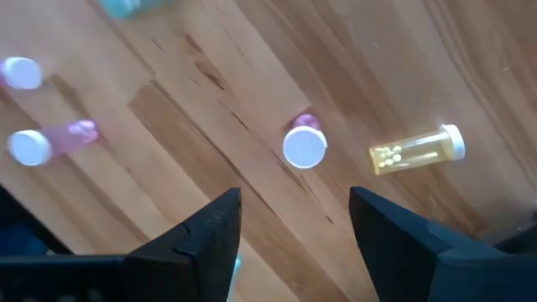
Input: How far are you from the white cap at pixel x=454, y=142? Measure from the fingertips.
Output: Approximately 14.8 centimeters.
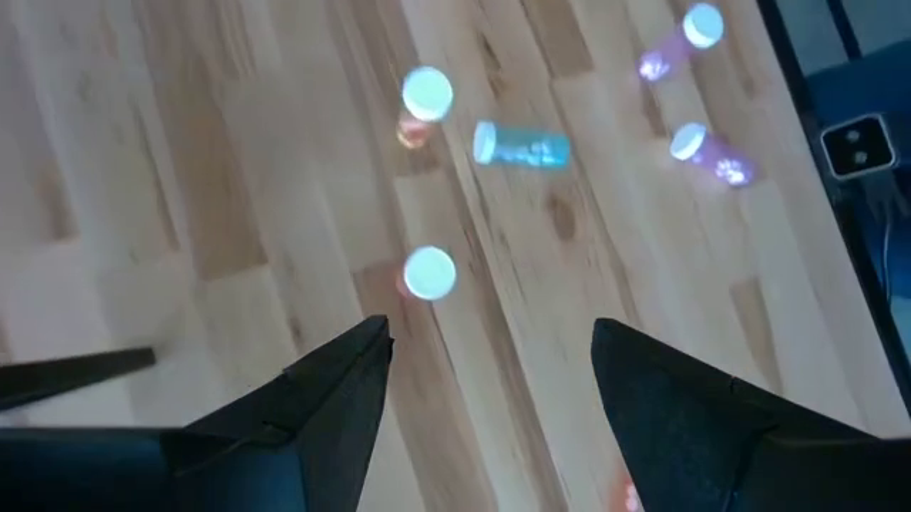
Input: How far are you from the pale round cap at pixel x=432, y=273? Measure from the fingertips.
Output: Approximately 13.2 centimeters.
